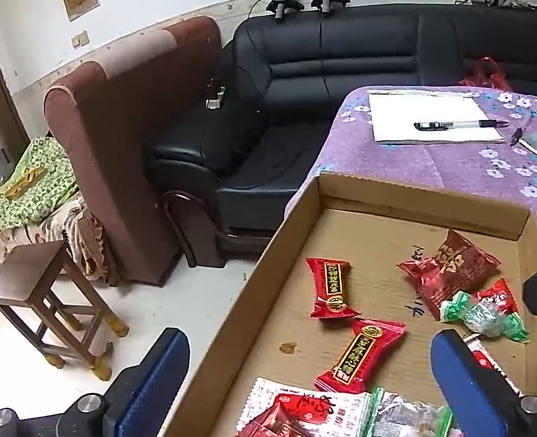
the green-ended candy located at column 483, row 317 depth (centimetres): 18.6
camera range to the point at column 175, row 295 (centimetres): 138.3
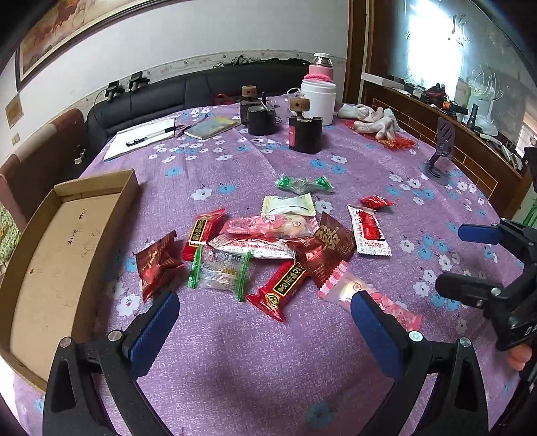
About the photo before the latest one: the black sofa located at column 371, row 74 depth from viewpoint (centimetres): 125.9
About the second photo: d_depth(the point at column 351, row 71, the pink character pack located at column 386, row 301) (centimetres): 101.0
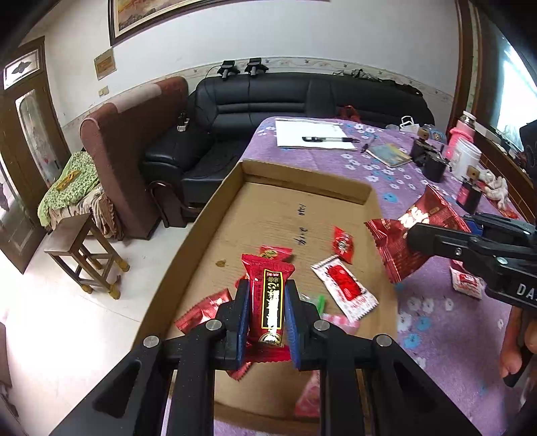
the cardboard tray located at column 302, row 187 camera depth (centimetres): 30.3
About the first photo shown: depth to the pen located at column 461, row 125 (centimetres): 43.0
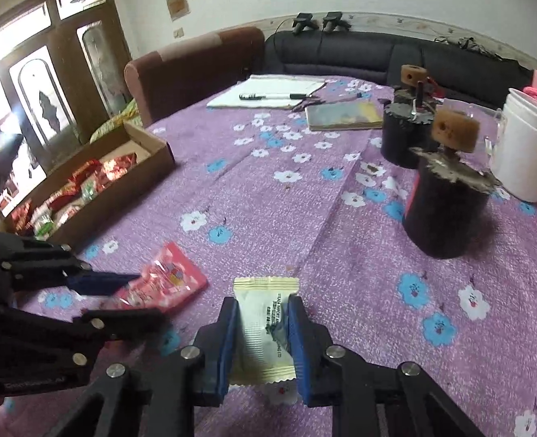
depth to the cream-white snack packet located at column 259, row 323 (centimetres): 11.2
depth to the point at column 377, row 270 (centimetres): 15.0
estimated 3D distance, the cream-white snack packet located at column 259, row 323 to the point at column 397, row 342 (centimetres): 8.0
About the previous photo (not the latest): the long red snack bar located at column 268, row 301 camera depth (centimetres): 10.8
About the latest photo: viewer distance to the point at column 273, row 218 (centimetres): 19.8
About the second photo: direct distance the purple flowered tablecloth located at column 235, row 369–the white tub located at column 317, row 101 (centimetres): 48.9
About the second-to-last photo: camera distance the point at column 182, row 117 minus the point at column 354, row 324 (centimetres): 105.0
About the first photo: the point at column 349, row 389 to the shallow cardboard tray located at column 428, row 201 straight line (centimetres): 18.0
